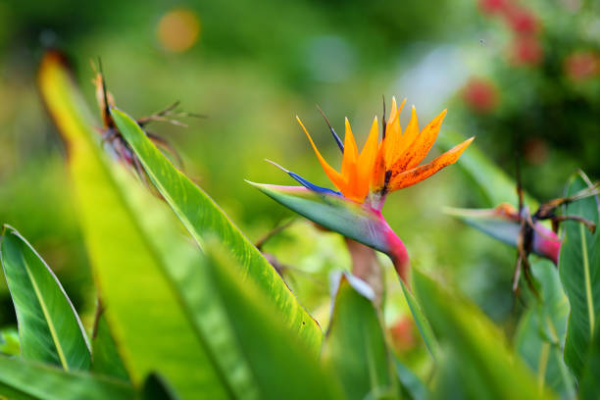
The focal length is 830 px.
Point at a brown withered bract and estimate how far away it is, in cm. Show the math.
Location: (534, 228)
Edge pixels: (513, 290), (588, 182)
Apparent size = √((588 − 513)² + (290 − 182)²) = 131 px
Real size ≈ 14.5 cm
Distance from the camera = focal length × real size ÷ apparent size = 830 × 14.5 ÷ 131 = 91.9 cm
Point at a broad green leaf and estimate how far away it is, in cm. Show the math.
Location: (126, 256)
Edge pixels: (44, 59), (188, 397)
Apparent size = √((188 − 44)² + (397 − 59)²) = 367 px
Real size ≈ 28.0 cm
Distance from the camera = focal length × real size ÷ apparent size = 830 × 28.0 ÷ 367 = 63.3 cm
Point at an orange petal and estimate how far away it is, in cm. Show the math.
Location: (426, 168)
Edge pixels: (389, 187), (474, 138)
Apparent size = √((474 − 389)² + (187 − 138)²) = 98 px
Real size ≈ 9.9 cm
Distance from the camera = focal length × real size ÷ apparent size = 830 × 9.9 ÷ 98 = 83.8 cm
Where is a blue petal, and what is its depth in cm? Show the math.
Location: (305, 181)
Edge pixels: (265, 160), (342, 195)
Apparent size = √((342 − 265)² + (195 − 160)²) = 85 px
Real size ≈ 8.4 cm
Distance from the camera = focal length × real size ÷ apparent size = 830 × 8.4 ÷ 85 = 82.0 cm
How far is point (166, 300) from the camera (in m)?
0.629
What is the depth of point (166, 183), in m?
0.813
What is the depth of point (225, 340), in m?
0.638
